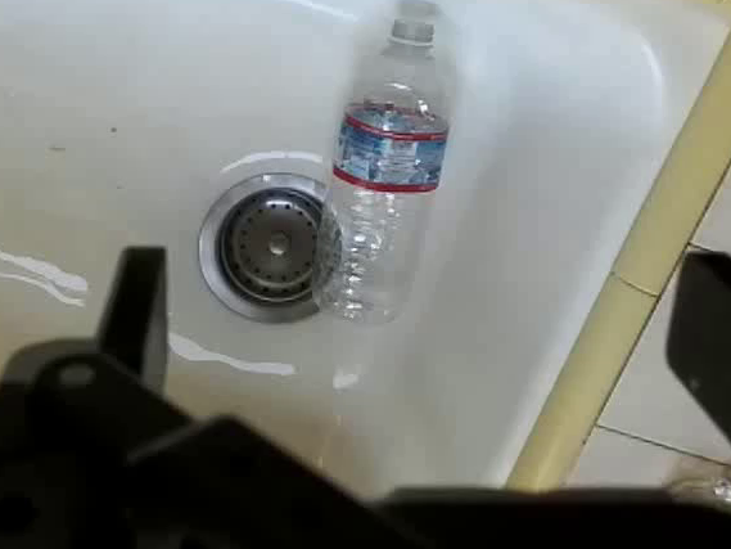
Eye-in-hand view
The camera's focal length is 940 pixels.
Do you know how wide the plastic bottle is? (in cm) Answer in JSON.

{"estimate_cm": 6.6}

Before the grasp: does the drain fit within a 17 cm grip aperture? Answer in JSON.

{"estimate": true}

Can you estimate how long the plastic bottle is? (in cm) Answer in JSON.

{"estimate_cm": 21.5}

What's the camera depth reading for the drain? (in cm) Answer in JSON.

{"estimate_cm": 64.7}

